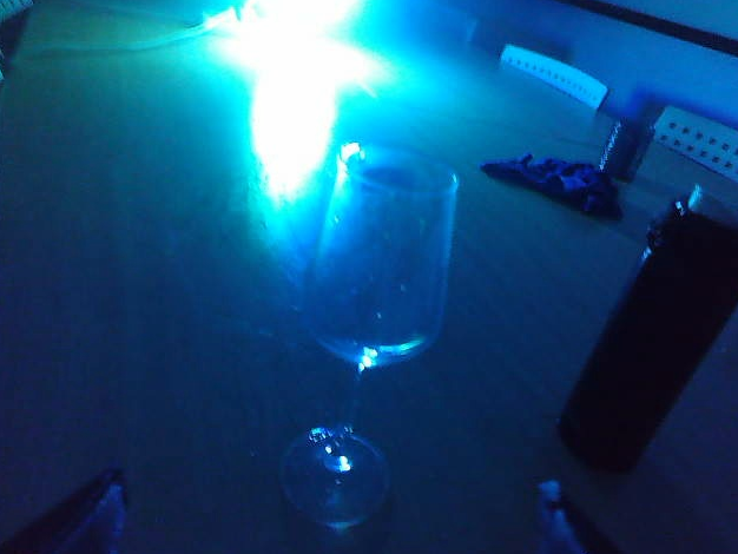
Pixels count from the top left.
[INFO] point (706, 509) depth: 39.2 cm
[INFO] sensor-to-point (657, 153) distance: 119.9 cm
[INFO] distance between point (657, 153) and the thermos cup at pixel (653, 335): 102.3 cm
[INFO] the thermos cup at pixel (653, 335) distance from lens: 34.5 cm
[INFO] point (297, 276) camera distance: 56.3 cm
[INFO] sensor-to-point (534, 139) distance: 113.6 cm
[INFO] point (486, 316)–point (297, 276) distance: 20.2 cm
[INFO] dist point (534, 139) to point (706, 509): 88.4 cm
